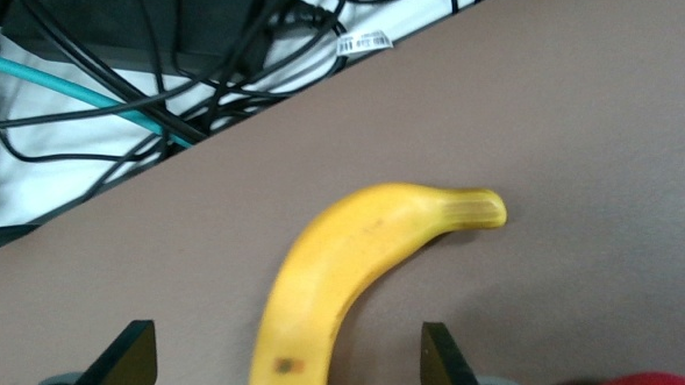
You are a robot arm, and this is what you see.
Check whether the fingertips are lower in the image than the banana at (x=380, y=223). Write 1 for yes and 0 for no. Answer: 1
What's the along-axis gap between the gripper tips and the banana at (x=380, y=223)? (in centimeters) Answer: 3.1
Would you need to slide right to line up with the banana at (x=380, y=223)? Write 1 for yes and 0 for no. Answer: 1
